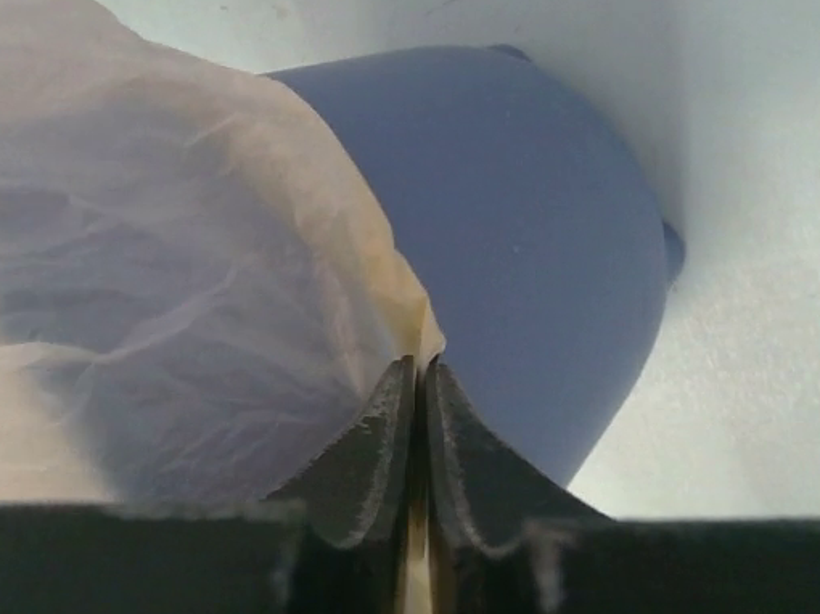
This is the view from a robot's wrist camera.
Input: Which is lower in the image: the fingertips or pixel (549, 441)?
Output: Pixel (549, 441)
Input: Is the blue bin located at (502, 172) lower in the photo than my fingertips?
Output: No
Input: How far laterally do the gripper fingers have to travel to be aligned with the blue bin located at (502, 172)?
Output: 1.1 inches right
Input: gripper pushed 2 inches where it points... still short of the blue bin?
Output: Yes
